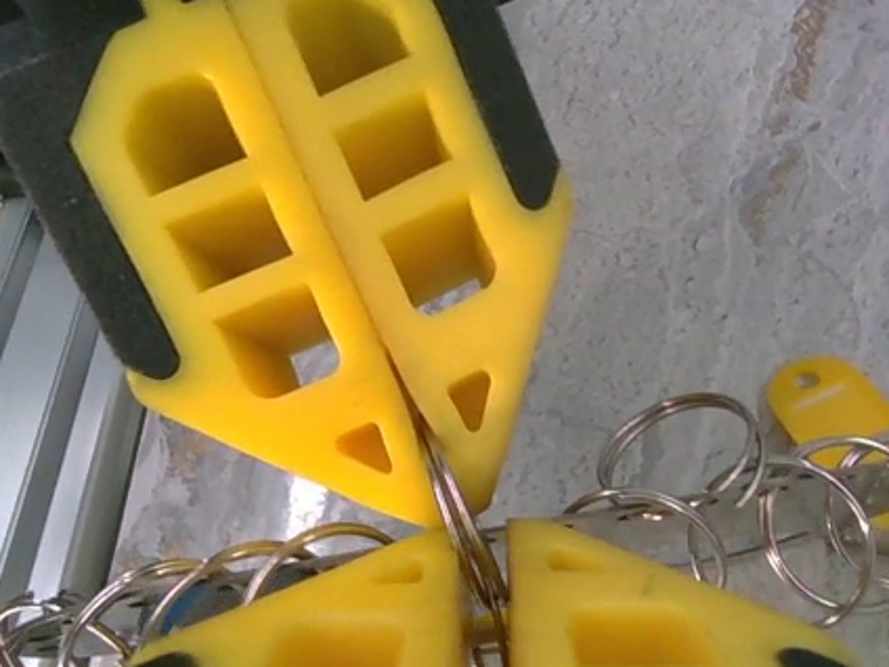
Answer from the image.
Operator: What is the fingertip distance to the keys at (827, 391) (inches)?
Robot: 4.5
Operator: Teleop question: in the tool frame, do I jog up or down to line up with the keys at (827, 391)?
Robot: down
